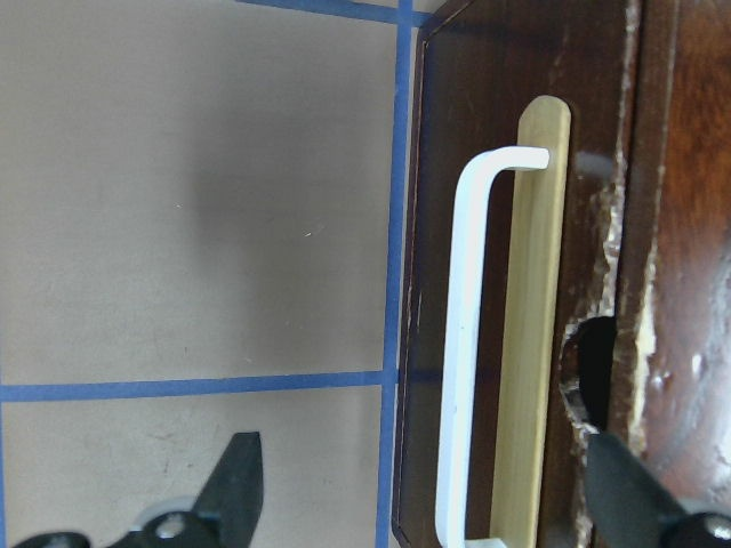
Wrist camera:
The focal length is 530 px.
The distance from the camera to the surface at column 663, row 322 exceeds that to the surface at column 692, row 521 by 5.5 cm.
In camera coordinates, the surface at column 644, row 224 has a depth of 16.0 cm.
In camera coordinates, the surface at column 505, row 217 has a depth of 22.2 cm.
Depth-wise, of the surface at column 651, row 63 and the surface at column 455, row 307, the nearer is the surface at column 651, row 63.
